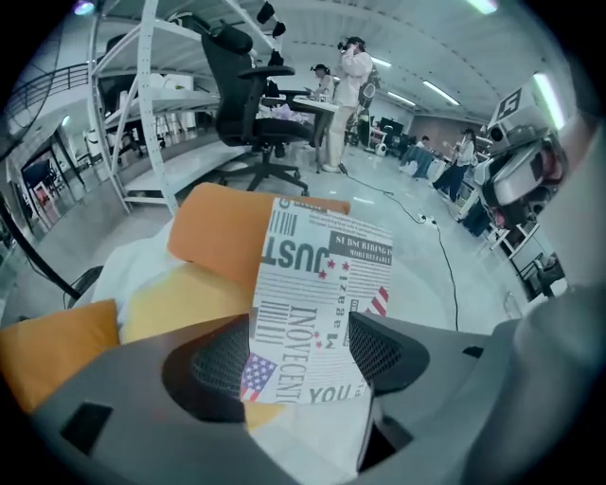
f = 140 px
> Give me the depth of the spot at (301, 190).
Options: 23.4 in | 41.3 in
41.3 in
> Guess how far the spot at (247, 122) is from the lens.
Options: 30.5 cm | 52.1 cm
52.1 cm
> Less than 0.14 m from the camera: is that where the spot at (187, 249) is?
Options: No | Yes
No
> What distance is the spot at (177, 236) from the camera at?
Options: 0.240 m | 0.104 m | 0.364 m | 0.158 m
0.240 m
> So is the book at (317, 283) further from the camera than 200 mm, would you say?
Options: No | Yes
No
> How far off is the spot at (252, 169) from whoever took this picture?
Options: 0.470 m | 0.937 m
0.937 m
